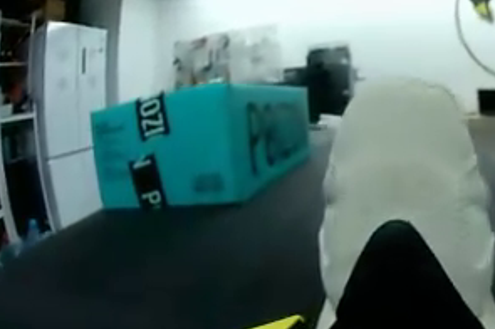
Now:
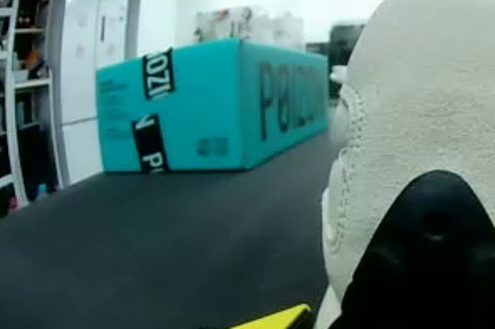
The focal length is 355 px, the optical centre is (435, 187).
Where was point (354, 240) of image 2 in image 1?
[343, 267]
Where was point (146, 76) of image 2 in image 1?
[141, 119]
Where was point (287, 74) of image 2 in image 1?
[272, 111]
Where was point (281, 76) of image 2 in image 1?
[266, 113]
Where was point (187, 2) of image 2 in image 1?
[165, 31]
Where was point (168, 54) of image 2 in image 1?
[160, 98]
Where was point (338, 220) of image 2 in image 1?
[331, 252]
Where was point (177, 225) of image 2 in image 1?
[187, 259]
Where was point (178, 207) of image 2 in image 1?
[185, 242]
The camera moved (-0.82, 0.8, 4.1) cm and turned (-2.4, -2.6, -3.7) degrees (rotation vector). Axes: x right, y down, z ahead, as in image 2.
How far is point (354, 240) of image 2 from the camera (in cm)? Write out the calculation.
Same point in image 1: (343, 267)
Lens distortion: small
Corrected for the turn = (343, 267) rotated by (2.4, 2.6, 3.7) degrees = (356, 245)
Disparity in y = 245 - 240 = 5 px, too small to triangulate
Depth ≈ 8.4 cm
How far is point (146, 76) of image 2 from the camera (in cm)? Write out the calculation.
Same point in image 1: (141, 119)
Lens distortion: too large to triangulate
Depth ≈ 32.7 cm
